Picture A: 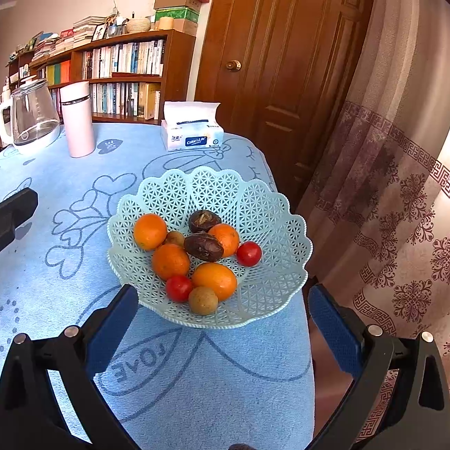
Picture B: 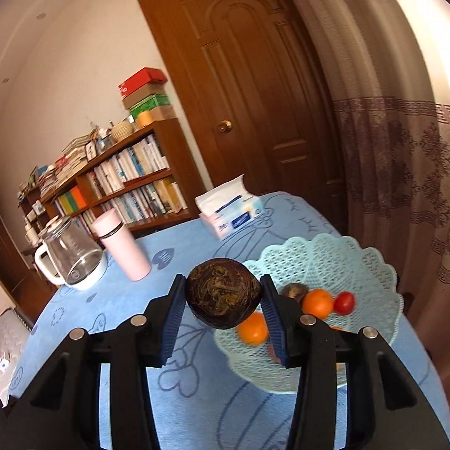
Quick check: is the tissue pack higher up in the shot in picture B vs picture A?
No
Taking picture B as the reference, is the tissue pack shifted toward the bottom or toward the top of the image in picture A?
Toward the top
